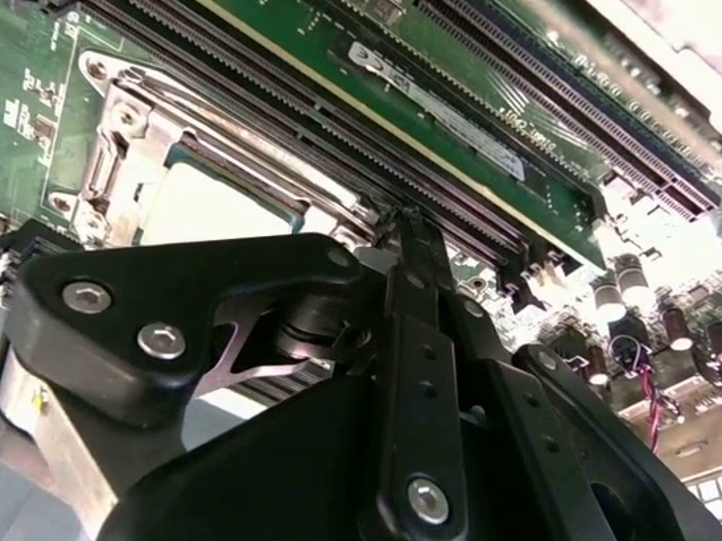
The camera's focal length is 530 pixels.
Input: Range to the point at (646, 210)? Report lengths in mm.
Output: 139 mm
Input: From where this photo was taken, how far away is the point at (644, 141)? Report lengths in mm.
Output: 119 mm
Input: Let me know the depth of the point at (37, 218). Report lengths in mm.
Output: 186 mm
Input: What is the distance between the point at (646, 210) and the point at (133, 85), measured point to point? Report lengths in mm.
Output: 140 mm
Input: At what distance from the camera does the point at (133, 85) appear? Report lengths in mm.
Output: 138 mm
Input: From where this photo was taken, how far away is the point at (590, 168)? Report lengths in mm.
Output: 136 mm
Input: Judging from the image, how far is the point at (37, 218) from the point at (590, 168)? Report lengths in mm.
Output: 182 mm
